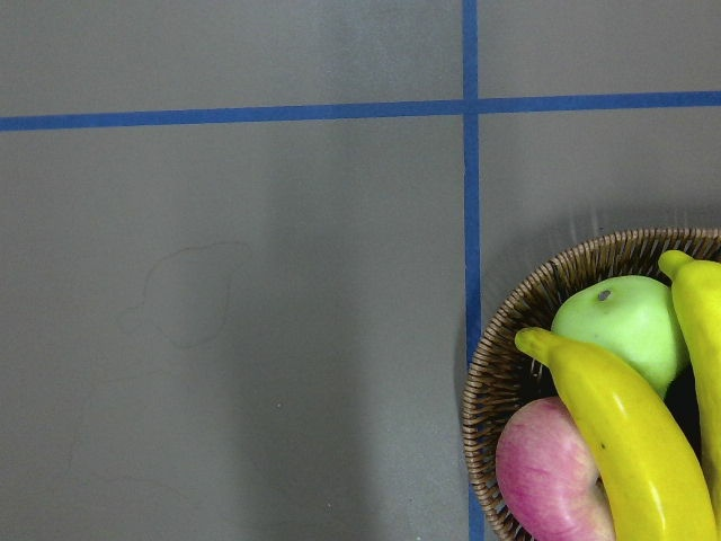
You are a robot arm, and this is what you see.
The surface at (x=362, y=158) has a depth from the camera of 35.7 cm.
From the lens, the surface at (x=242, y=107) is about 36.4 cm away.
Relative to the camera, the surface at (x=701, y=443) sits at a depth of 25.4 cm.
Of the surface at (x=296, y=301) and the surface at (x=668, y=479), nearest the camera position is the surface at (x=668, y=479).
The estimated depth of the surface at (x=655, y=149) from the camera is 34.4 cm.
